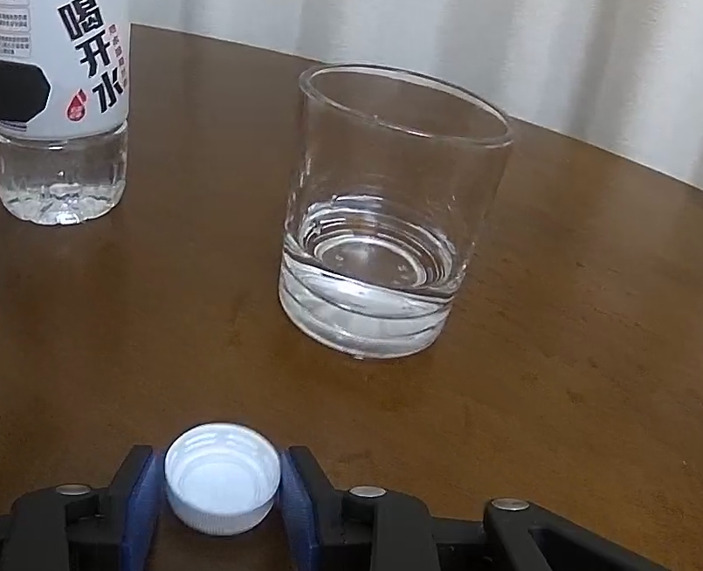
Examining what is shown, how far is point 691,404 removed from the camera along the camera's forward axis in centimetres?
24.0

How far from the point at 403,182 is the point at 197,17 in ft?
1.564

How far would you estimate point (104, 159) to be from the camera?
0.821 feet

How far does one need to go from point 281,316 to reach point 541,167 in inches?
10.36

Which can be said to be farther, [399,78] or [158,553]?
[399,78]

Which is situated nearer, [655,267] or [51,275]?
[51,275]

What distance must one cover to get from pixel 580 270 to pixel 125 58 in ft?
0.757

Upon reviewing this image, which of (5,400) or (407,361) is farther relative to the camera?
(407,361)

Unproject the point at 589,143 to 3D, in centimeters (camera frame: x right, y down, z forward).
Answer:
(20.0, -11.5, 50.5)

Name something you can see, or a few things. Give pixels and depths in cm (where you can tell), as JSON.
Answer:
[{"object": "clear glass", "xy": [387, 219]}, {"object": "white bottle cap", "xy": [223, 477], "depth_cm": 13.0}]

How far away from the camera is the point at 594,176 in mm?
438

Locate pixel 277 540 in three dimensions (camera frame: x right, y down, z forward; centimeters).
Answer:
(-1.6, 6.1, 14.8)

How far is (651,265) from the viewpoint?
0.338m

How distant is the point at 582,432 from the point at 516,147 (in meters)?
0.282

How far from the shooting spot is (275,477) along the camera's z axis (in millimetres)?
131

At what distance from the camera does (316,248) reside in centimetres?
21.2

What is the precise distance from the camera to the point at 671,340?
27.7cm

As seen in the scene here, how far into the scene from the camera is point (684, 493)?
0.198 m
